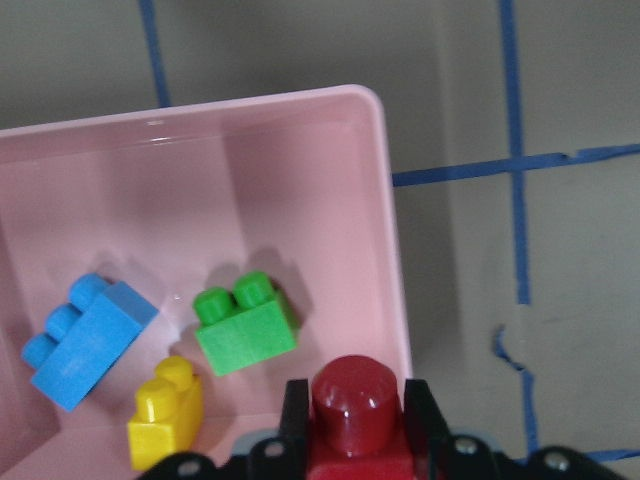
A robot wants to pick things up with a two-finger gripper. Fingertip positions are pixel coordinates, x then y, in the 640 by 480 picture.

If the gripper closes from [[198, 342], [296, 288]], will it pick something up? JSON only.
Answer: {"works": true}

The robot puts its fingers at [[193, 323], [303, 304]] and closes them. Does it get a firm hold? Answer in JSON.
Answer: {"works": true}

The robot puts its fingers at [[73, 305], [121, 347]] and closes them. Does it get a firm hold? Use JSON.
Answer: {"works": false, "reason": "too_narrow"}

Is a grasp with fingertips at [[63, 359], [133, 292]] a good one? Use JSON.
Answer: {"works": false, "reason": "finger_hits_object"}

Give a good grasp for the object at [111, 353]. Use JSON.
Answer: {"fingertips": [[49, 298], [133, 364]]}

